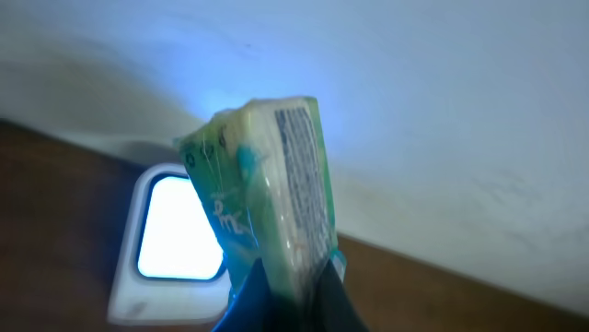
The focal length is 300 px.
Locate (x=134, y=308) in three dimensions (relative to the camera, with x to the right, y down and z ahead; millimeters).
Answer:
(-127, 116, 240)

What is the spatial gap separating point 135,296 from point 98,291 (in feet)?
0.20

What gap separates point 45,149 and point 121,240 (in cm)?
12.1

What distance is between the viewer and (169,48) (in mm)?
209

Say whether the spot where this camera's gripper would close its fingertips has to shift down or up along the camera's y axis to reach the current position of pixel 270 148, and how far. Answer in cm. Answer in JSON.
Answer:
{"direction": "up", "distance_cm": 3.9}

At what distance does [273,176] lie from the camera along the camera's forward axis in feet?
0.24

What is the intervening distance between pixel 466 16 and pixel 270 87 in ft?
0.43

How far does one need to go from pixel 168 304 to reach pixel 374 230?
257 millimetres

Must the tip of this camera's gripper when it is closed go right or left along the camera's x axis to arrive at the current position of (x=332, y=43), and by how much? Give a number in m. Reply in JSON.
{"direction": "right", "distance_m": 0.026}

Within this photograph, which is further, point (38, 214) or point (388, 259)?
point (388, 259)

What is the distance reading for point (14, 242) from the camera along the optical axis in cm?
25.3

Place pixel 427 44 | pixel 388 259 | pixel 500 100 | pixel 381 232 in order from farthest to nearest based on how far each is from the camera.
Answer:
pixel 388 259 > pixel 381 232 > pixel 500 100 > pixel 427 44

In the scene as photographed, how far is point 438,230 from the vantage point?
367 millimetres

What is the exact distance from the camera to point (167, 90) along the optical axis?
0.796ft

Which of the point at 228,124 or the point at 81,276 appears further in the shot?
the point at 81,276

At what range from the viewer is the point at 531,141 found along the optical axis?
23.0 cm

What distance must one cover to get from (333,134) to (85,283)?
254 millimetres

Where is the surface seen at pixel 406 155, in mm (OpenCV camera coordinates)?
(102, -9, 266)

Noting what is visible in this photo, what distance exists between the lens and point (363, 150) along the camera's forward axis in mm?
268

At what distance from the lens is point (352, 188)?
0.32 metres

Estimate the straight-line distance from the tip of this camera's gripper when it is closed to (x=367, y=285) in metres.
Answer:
0.33

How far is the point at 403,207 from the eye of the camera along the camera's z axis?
33.8cm

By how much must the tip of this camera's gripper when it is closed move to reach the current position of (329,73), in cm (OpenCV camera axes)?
(2.7, -9.8, 11.2)

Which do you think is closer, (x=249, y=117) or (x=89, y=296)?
(x=249, y=117)

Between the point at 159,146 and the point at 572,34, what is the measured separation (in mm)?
329

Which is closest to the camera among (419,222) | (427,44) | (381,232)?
(427,44)

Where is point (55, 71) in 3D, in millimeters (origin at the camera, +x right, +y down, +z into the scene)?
(-196, -77, 245)
